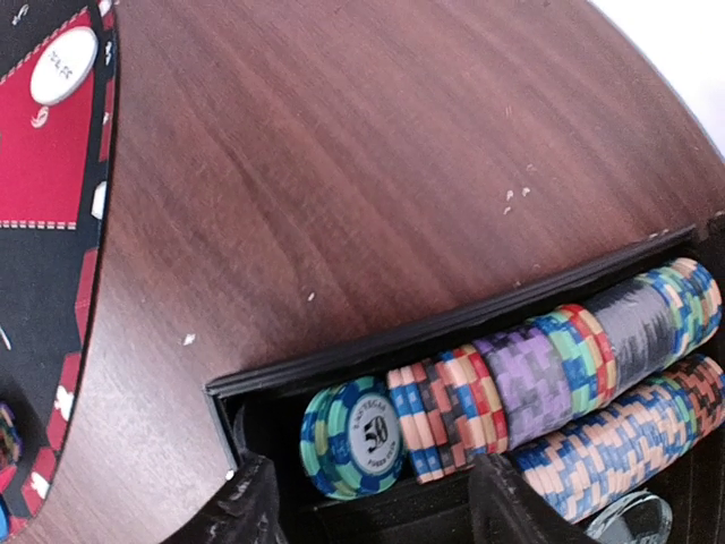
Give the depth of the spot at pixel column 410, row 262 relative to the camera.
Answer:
5.9 inches.
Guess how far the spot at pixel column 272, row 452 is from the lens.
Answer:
4.3 inches.
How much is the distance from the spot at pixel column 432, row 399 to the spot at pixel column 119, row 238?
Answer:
5.6 inches.
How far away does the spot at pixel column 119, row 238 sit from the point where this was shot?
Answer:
5.7 inches.
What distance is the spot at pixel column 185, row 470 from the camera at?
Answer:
5.4 inches.
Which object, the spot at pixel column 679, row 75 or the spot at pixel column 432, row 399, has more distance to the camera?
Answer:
The spot at pixel column 679, row 75.
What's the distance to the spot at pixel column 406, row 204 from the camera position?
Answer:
6.0 inches.
